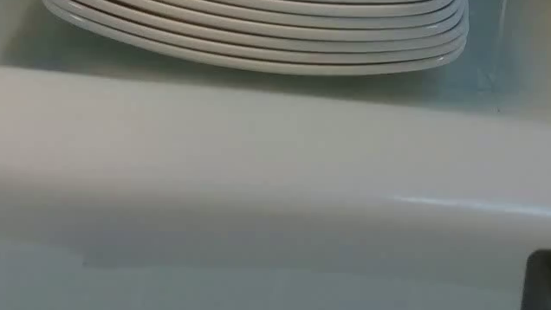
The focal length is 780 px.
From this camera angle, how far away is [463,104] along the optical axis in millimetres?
423

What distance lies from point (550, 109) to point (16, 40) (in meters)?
0.292

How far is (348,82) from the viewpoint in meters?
0.419

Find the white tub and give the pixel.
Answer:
(249, 152)

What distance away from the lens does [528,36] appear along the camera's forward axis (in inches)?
19.36

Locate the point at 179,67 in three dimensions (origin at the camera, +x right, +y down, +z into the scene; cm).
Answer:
(-5.1, -4.7, 41.2)

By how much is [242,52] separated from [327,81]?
0.058m

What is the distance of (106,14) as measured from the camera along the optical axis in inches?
14.96

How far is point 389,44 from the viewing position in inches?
14.85

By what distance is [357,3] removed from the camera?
35.7 cm

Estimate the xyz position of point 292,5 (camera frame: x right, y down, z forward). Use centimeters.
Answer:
(0.8, -6.9, 35.8)

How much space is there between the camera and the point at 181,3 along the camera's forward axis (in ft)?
1.196

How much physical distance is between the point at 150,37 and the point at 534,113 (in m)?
0.209

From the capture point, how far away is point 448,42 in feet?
1.297
